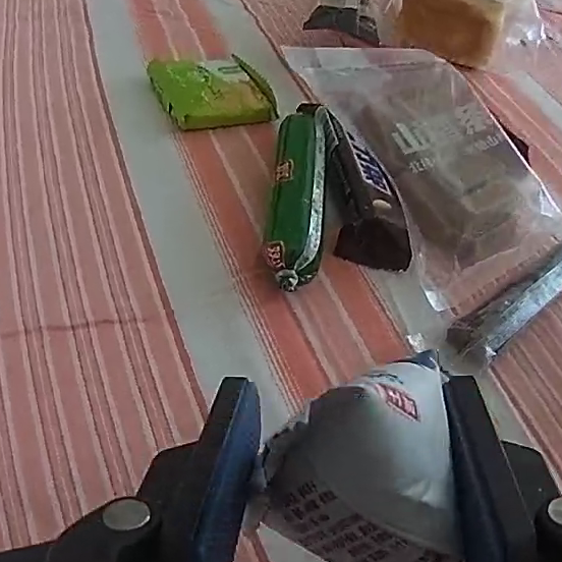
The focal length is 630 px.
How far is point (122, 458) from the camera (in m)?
0.17
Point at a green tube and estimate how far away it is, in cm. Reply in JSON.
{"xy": [294, 230], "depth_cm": 23.2}
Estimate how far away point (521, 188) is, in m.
0.28
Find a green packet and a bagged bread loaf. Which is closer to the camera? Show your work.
Green packet: pixel (221, 93), depth ≈ 30.2 cm
Bagged bread loaf: pixel (469, 19), depth ≈ 39.0 cm
Comparison: 30.2 < 39.0
Closer to the camera: green packet
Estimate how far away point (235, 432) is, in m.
0.10
